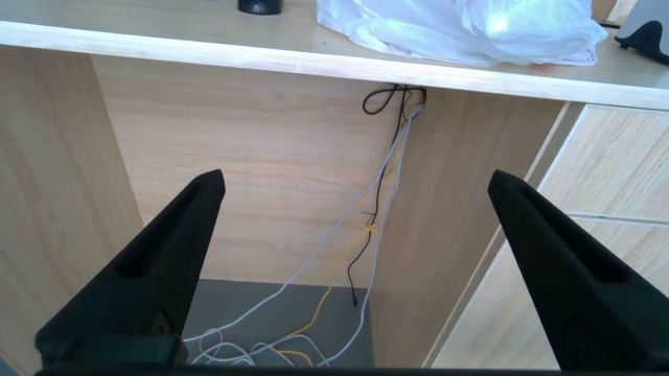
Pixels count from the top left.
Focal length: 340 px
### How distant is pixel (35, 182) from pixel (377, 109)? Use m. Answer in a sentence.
distance from pixel (377, 109) to pixel (35, 182) is roughly 0.699 m

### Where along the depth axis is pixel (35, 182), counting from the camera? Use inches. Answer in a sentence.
Seen from the camera, pixel (35, 182) lies at a depth of 24.8 in.

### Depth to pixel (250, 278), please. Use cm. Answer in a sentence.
From the lens, pixel (250, 278) is about 117.1 cm away.

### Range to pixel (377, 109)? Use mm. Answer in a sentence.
The distance between the lens and pixel (377, 109) is 798 mm.

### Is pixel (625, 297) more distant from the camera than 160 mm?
No

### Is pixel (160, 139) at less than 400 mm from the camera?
No

